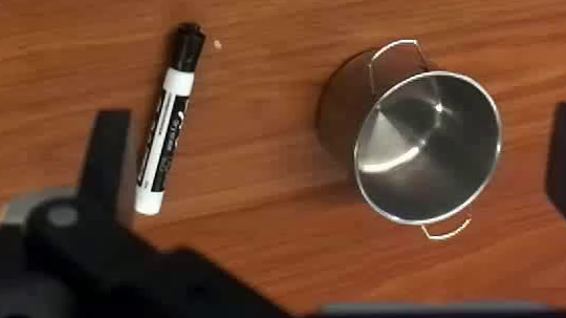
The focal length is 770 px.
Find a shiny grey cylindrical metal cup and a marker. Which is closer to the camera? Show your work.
Shiny grey cylindrical metal cup: at (409, 119), depth ≈ 52.7 cm
Marker: at (172, 108), depth ≈ 47.5 cm
Depths: 47.5 < 52.7
Closer: marker
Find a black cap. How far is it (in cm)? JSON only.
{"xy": [191, 37], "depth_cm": 46.2}
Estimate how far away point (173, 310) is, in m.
0.086
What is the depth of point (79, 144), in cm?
47.6
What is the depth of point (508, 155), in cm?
55.9
